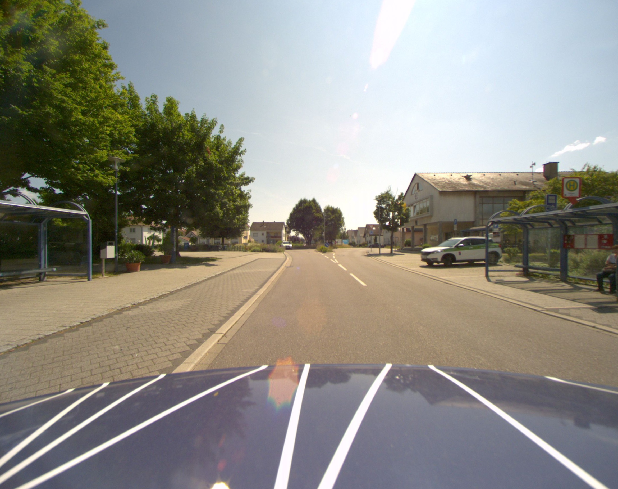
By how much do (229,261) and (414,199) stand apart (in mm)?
29513

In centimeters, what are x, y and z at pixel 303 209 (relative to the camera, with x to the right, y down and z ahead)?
(-125, -718, 5006)

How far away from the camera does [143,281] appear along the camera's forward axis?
9.03m

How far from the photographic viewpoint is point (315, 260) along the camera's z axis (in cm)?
1974

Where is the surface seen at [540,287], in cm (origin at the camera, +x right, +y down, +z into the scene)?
(754, 141, 787)

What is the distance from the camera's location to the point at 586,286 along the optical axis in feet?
25.1

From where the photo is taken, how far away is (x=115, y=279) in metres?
9.37

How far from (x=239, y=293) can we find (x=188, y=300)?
1.50 m

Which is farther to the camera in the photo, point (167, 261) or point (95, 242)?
point (95, 242)

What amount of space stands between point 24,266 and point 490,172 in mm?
47164

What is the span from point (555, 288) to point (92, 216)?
24.0 m

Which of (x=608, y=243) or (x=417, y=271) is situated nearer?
(x=608, y=243)

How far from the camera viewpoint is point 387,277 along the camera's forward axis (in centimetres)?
1048

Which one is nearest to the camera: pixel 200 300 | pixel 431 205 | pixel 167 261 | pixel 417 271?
pixel 200 300

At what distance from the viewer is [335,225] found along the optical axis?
49.3 meters

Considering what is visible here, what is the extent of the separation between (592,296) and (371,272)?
7.17 m

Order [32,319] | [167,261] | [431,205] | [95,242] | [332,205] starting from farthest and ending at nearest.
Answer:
[332,205]
[431,205]
[95,242]
[167,261]
[32,319]

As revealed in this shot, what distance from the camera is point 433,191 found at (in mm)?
30384

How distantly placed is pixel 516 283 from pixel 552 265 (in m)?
5.21

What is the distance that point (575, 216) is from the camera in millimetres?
6816

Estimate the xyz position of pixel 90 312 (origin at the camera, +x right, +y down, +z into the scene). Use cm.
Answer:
(-468, 146, 514)

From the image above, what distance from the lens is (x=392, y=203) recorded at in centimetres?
2923

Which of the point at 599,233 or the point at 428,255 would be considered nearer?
the point at 599,233
